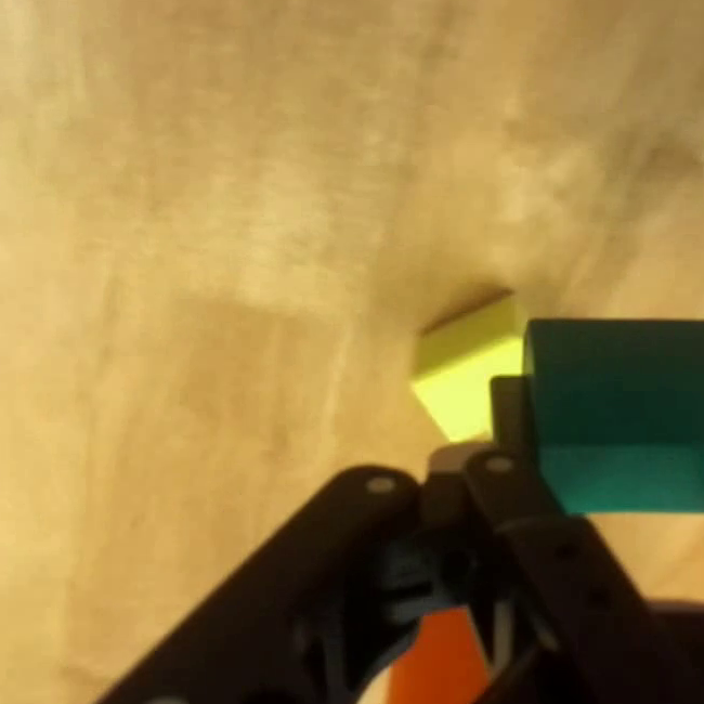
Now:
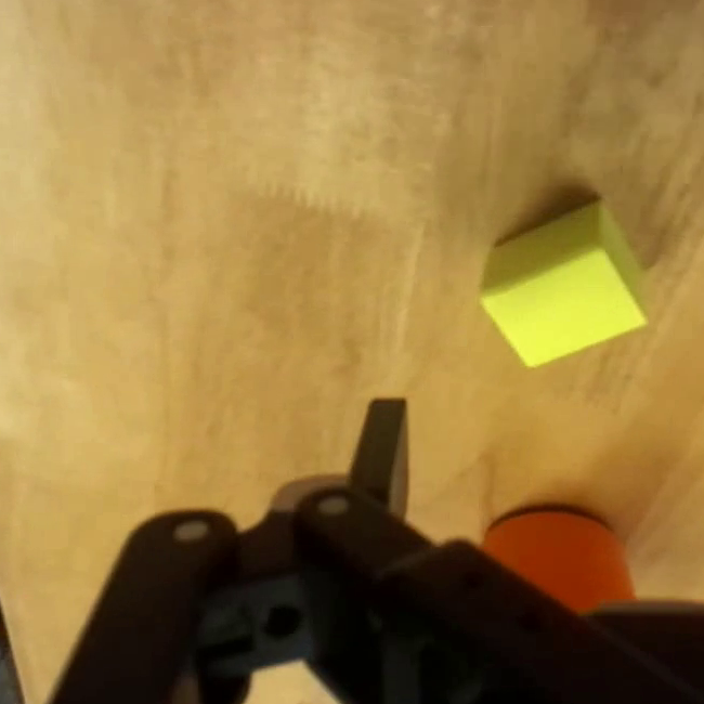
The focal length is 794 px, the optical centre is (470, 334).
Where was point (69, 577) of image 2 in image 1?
out of view
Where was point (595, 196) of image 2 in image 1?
[509, 291]
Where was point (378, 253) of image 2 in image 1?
[314, 346]
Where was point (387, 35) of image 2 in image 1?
[331, 158]
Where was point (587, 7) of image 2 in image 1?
[505, 137]
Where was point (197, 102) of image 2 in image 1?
[149, 215]
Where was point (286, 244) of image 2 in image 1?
[226, 340]
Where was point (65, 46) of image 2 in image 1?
[20, 166]
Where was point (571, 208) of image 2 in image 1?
[488, 301]
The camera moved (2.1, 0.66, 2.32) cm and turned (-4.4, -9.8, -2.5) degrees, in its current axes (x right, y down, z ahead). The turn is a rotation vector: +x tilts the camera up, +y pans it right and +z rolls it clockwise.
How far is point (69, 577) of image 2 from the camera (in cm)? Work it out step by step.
Match in image 1: out of view, so can't triangulate
Depth ≈ 35.5 cm
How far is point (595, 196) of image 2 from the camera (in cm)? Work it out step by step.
Match in image 1: (509, 291)
Lens distortion: small
Corrected for the turn = (509, 291) rotated by (4.4, 9.8, 2.5) degrees = (652, 232)
Parallax in x = 652 - 595 = 57 px
Pixels from centre = 652 - 470 = 182 px
Depth = (focal length · move right - pixels from centre · move ahead) / parallax = (794 · 2.1 - 182 · 2.32) / 57 = (1667.4 - 422.24) / 57 = 1245.16 / 57 = 21.8 cm
